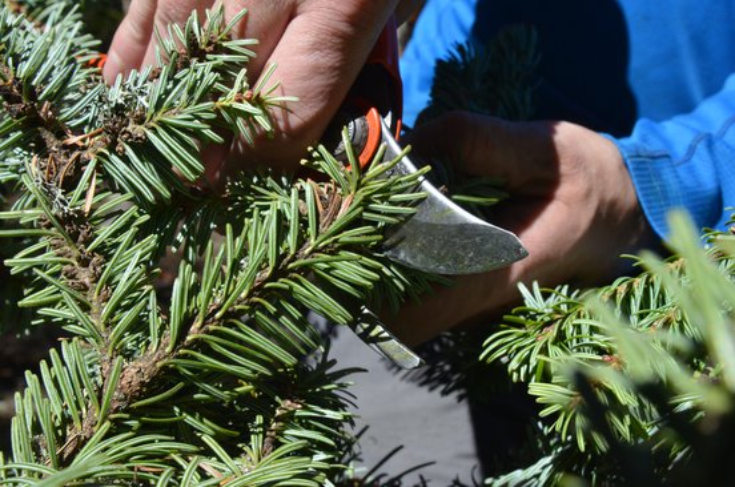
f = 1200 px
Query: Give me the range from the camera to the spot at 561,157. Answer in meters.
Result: Its depth is about 0.491 m.
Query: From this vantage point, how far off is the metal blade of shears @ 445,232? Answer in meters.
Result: Approximately 0.377 m.
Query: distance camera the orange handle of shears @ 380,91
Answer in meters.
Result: It's about 0.409 m away.
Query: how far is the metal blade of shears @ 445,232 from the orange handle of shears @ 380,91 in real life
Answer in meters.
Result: 0.062 m
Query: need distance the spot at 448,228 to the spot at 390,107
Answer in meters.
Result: Around 0.052 m, point to point.
